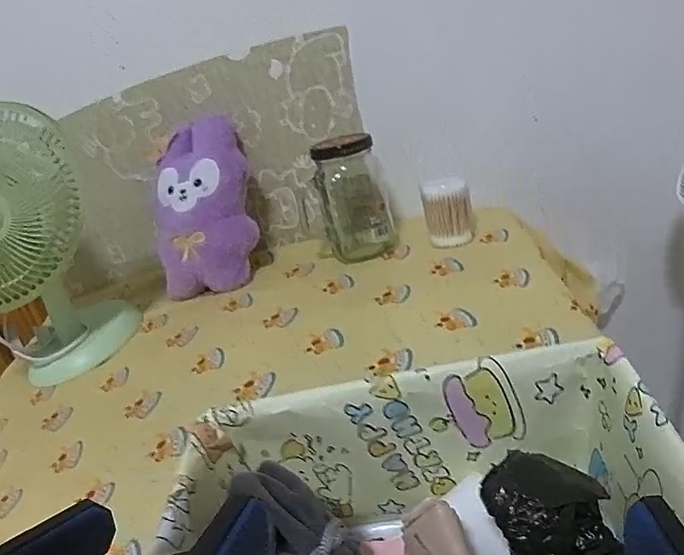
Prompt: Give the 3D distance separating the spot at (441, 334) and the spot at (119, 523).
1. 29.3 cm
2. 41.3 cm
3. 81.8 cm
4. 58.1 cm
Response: 1

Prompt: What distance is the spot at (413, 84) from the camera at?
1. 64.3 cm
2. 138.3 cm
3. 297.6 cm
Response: 1

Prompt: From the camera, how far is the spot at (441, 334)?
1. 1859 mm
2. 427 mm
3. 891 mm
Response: 2

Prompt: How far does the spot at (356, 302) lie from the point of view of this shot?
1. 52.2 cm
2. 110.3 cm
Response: 1

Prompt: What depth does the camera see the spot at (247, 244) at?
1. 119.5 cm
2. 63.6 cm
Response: 2

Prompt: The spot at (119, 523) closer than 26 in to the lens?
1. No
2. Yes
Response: 2

